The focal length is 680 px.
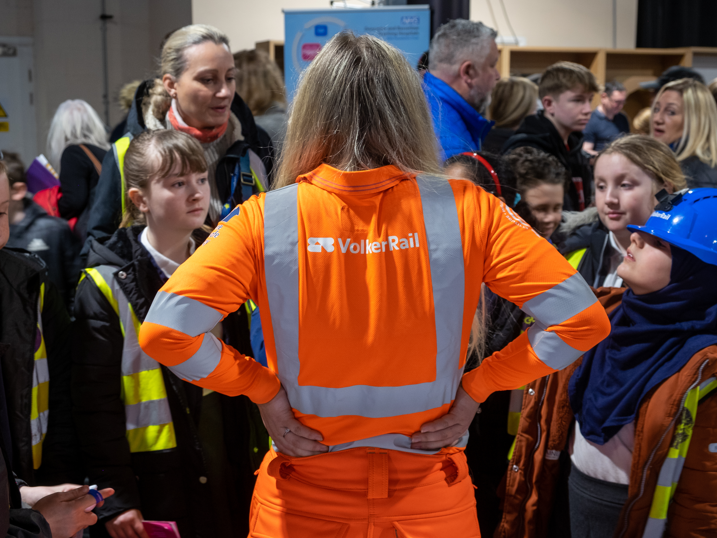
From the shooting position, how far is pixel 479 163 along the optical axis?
217 centimetres

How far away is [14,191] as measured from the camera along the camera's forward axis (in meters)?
2.58

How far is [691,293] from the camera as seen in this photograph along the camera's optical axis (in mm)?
1646

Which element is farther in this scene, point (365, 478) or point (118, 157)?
point (118, 157)

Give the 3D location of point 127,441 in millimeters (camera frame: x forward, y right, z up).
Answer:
(1739, -592, -442)

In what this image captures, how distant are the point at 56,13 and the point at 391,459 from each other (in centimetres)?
657

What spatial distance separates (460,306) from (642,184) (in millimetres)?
1245

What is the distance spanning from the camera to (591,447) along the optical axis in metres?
1.77

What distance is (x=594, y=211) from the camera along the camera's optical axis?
2.39 meters

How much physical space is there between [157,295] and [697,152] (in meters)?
3.09

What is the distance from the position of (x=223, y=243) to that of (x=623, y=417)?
1.11 metres

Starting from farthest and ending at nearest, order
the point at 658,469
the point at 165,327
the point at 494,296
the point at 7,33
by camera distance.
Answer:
the point at 7,33
the point at 494,296
the point at 658,469
the point at 165,327

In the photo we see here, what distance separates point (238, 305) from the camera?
1.16 metres

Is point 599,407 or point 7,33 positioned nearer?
point 599,407

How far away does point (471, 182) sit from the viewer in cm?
124

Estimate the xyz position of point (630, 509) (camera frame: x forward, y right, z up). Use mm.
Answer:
(1628, 643, -568)

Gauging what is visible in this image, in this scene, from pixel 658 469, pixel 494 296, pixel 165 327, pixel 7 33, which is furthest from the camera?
pixel 7 33

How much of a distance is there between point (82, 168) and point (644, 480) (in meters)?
2.53

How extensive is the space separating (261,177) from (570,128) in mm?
1902

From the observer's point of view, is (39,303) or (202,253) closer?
(202,253)

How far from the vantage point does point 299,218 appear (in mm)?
1161

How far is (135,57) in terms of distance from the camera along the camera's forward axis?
22.0ft

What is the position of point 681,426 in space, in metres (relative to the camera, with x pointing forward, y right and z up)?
(1.60, 0.75, -0.37)
